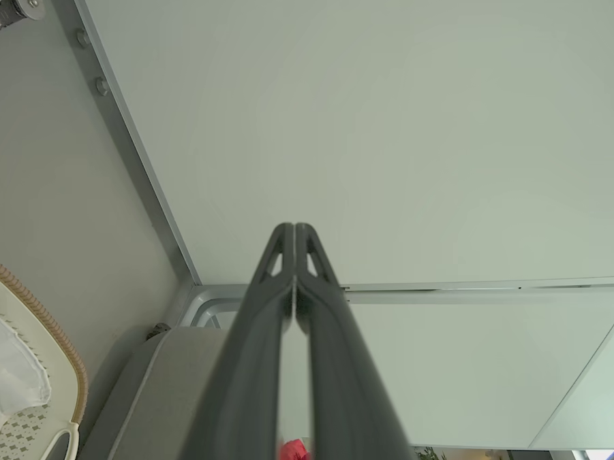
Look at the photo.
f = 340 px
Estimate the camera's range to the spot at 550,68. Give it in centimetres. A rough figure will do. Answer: 53
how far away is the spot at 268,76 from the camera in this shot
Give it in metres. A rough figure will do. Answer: 0.57
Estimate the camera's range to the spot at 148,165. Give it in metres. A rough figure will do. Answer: 0.70
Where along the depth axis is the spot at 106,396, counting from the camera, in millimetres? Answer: 648
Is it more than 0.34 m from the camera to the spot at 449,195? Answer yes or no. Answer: Yes
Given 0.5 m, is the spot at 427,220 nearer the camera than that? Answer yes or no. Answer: No
